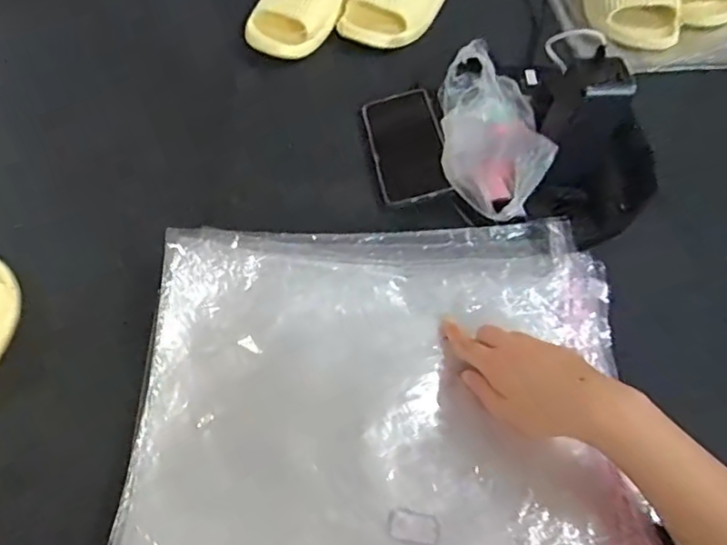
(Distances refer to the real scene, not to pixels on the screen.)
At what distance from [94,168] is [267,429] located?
1.372 ft

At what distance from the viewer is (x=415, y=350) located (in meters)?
0.522

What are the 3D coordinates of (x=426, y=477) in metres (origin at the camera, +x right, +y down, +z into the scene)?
(0.049, 0.162, 0.445)

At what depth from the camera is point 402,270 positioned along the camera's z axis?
557mm

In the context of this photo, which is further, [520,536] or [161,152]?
[161,152]

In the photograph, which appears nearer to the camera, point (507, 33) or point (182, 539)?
point (182, 539)

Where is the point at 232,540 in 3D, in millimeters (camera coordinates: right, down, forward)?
(-97, 200, 399)

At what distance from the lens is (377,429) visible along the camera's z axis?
468 millimetres

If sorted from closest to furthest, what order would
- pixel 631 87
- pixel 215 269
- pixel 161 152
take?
pixel 215 269
pixel 631 87
pixel 161 152

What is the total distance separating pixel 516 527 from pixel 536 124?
421 millimetres

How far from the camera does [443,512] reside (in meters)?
0.427

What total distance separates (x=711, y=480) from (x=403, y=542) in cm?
21.0

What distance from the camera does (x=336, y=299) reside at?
0.530 m

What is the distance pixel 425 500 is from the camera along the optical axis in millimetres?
432

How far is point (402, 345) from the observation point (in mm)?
523

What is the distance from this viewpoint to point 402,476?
0.441 metres

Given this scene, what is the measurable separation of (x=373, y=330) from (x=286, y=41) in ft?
1.465

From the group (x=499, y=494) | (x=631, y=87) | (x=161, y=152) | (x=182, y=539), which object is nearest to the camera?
(x=182, y=539)

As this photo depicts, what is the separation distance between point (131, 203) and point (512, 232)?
442 mm

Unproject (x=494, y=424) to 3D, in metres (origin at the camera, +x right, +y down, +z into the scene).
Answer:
(0.106, 0.126, 0.475)

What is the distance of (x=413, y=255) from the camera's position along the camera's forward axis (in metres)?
0.567

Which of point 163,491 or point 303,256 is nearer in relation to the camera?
point 163,491

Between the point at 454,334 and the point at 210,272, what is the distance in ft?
0.750
